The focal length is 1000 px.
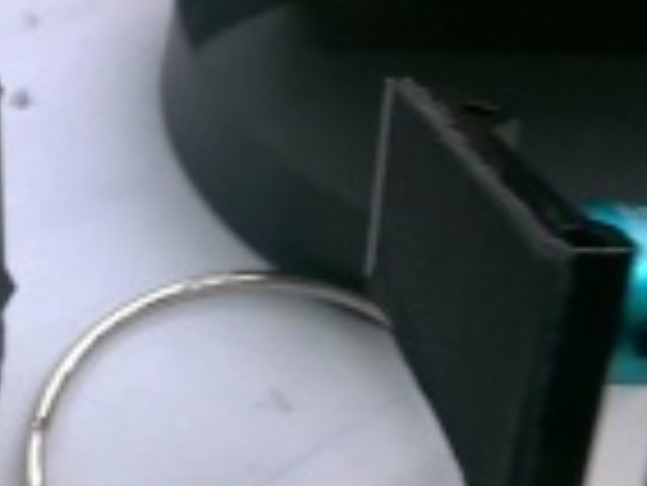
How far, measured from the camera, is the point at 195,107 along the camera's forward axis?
22.1cm

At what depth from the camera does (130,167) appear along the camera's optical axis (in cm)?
23.6

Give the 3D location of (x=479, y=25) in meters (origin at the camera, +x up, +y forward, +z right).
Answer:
(0.061, 0.288, 0.042)

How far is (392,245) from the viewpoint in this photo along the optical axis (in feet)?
0.420

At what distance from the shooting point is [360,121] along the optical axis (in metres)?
0.263

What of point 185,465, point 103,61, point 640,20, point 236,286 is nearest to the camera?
point 185,465

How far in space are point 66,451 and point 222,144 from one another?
0.073 metres

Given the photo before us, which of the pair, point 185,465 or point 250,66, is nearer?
point 185,465

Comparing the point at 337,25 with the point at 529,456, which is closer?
the point at 529,456

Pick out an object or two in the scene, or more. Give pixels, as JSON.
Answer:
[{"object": "ring", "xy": [176, 483]}]

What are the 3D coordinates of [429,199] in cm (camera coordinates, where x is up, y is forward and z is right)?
(0.5, 10.9, 1.0)

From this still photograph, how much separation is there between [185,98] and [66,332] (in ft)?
0.199

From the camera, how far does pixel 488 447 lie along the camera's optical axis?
0.315 ft

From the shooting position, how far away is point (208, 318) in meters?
0.213

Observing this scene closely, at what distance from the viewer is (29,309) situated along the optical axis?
203 millimetres

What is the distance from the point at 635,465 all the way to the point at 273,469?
2.81 inches

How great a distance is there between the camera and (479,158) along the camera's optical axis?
9.8cm

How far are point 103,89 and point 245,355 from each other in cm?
8.6
